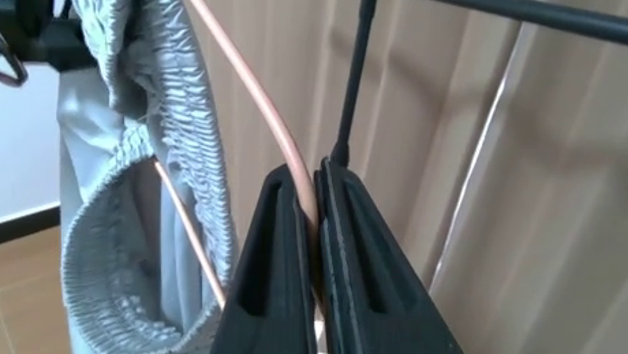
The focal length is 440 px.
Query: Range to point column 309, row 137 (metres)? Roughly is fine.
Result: roughly 0.98 m
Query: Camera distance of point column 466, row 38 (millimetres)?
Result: roughly 680 mm
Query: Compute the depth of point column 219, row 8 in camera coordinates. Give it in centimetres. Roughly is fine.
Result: roughly 106 cm
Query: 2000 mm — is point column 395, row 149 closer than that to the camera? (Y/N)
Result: Y
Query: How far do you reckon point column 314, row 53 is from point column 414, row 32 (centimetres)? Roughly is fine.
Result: roughly 23 cm
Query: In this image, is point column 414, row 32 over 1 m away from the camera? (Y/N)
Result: N
